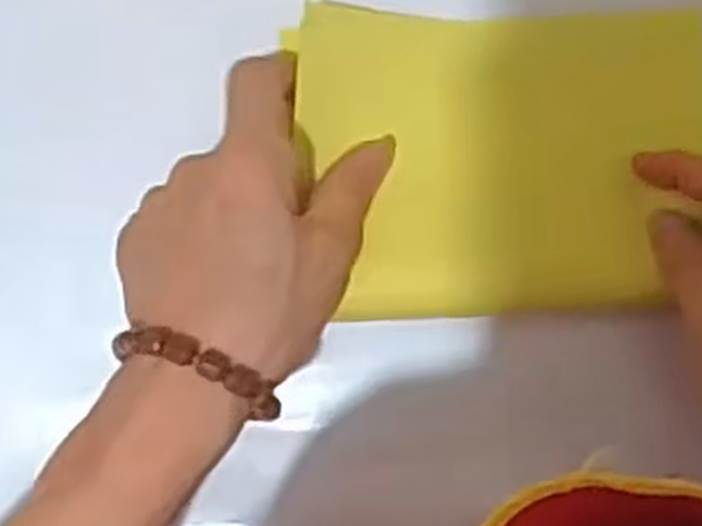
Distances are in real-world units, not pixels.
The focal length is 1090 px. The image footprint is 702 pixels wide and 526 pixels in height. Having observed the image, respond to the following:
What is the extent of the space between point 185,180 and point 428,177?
0.306 feet

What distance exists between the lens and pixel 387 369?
1.352 feet

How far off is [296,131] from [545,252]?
0.336 ft

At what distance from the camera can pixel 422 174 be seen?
0.403 m

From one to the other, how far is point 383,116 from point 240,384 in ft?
0.407

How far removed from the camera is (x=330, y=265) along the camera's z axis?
35.2cm

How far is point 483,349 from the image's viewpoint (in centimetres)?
41.1

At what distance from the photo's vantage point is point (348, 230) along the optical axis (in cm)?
35.7

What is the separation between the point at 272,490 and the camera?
1.336 feet

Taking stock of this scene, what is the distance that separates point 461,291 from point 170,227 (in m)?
0.114

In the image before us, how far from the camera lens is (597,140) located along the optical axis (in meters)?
0.401

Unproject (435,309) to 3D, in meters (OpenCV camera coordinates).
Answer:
(0.033, 0.018, 0.409)

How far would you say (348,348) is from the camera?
1.348ft

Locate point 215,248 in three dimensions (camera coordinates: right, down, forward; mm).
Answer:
(-41, -5, 343)

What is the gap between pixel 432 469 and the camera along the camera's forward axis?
0.412 metres

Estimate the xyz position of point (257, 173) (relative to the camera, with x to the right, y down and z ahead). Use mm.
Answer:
(-29, -29, 351)
